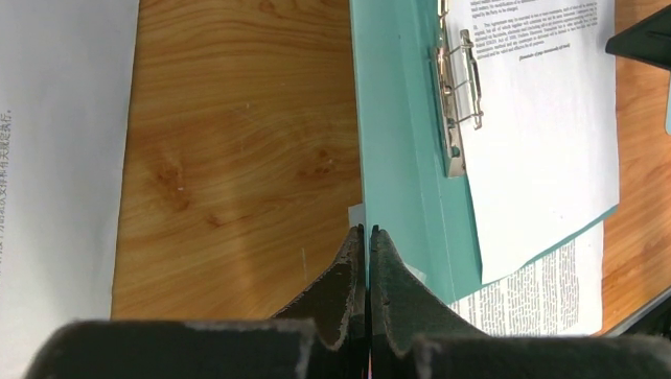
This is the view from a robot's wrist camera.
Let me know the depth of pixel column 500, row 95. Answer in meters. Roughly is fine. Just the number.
0.35

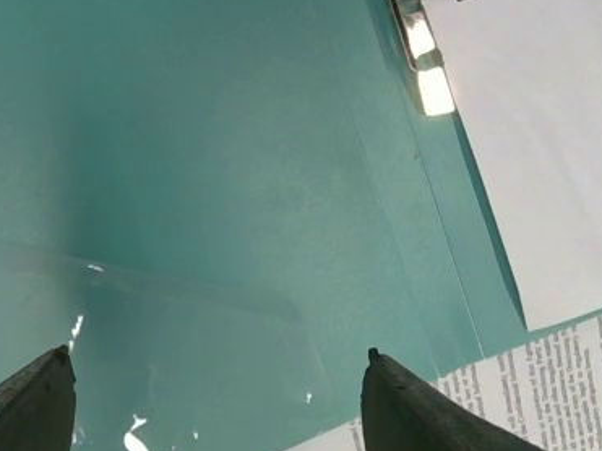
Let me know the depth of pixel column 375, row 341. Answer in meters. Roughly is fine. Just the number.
0.29

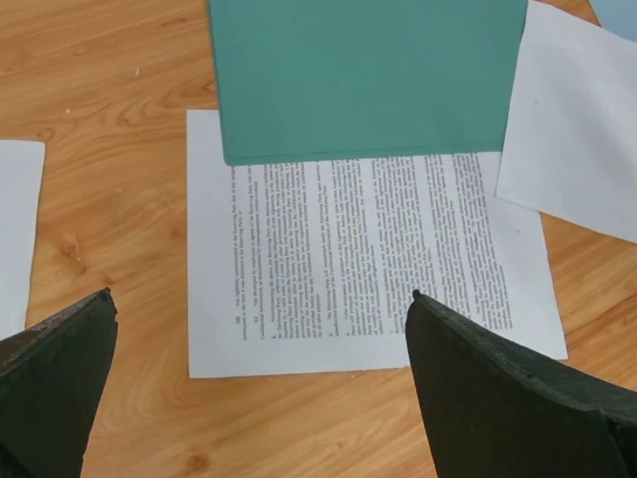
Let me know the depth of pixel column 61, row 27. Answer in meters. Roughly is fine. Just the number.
0.39

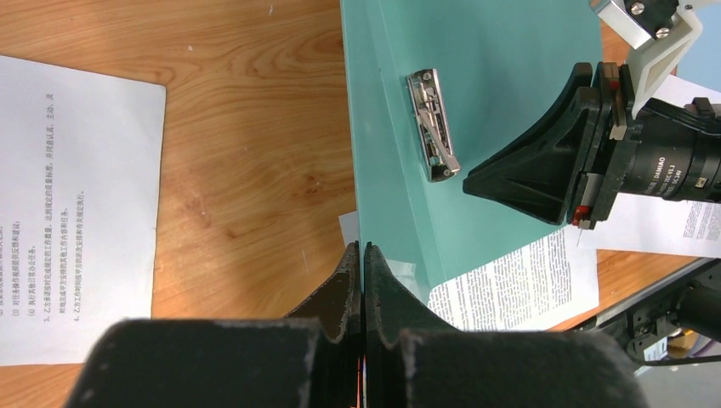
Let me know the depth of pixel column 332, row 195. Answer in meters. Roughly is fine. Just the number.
0.31

